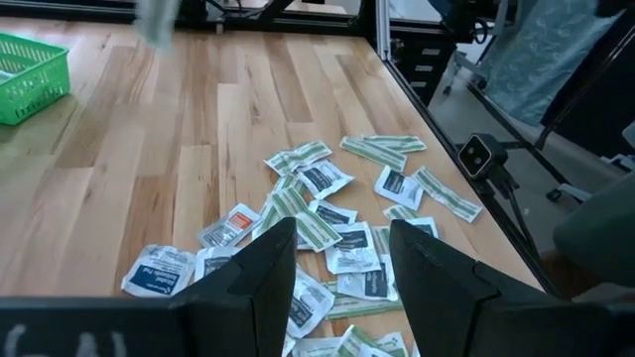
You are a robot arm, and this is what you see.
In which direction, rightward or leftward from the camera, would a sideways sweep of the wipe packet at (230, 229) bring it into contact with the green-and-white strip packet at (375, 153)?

rightward

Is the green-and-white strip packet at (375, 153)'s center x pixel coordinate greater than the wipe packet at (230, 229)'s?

yes

